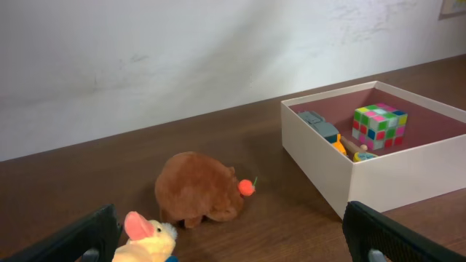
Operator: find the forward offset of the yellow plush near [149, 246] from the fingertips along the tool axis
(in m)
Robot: 0.094 m.
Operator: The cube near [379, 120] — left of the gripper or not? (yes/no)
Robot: No.
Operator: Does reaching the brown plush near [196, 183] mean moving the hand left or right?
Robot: Left.
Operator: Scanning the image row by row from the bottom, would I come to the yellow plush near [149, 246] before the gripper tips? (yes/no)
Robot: Yes.
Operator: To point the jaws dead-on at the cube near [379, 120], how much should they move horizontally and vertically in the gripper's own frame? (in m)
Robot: Right by 0.234 m, then down by 0.078 m.
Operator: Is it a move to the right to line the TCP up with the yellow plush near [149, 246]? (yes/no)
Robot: No.
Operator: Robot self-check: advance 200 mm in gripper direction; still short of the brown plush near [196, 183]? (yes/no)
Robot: No.
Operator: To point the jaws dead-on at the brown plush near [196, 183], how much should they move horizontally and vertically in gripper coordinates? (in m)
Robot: Left by 0.044 m, then down by 0.108 m.
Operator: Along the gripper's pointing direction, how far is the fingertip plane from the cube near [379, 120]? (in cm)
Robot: 27.7 cm.
